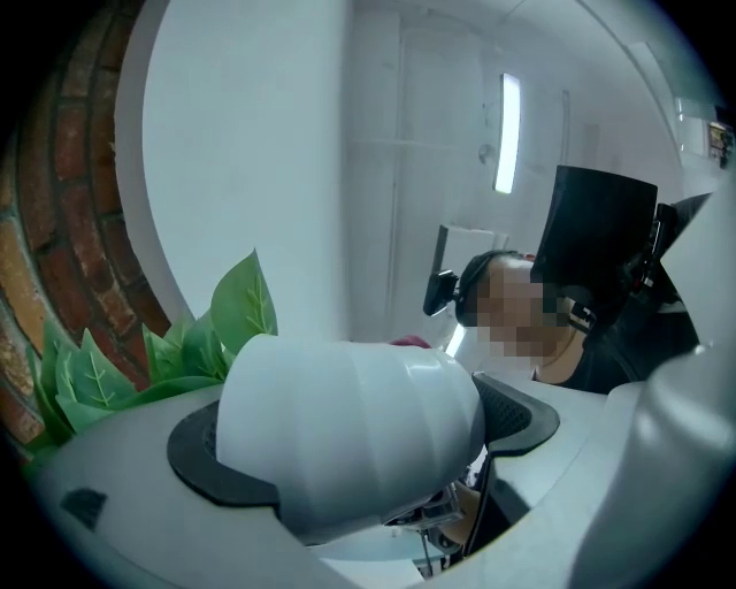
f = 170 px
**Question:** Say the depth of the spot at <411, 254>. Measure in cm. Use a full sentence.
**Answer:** The distance from the camera to the spot at <411, 254> is 195.5 cm.

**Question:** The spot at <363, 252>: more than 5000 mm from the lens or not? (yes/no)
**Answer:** No

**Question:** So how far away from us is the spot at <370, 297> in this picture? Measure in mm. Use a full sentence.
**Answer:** The spot at <370, 297> has a depth from the camera of 2265 mm.

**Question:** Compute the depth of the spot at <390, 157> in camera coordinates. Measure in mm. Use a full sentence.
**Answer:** The camera sees the spot at <390, 157> at a depth of 1402 mm.

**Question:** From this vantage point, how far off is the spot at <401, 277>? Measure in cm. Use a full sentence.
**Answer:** Seen from the camera, the spot at <401, 277> lies at a depth of 211.6 cm.

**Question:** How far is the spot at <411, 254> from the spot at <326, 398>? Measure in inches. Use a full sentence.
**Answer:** As the crow flies, the spot at <411, 254> to the spot at <326, 398> is 79.1 in.

